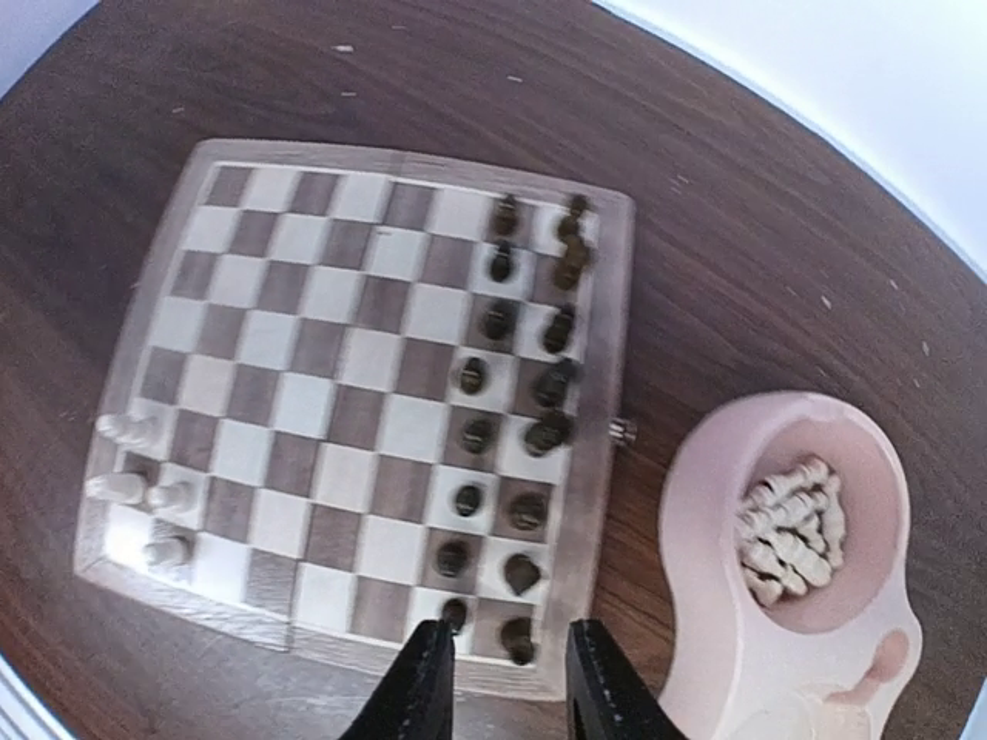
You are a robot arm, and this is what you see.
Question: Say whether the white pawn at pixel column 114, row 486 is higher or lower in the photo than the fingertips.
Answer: Higher.

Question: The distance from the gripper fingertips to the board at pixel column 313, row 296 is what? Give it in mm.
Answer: 223 millimetres.

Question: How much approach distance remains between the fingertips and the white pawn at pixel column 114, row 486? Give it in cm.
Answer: 10.1 centimetres.

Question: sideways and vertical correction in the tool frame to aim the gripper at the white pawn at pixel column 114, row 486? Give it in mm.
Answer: Left by 192 millimetres, then down by 50 millimetres.

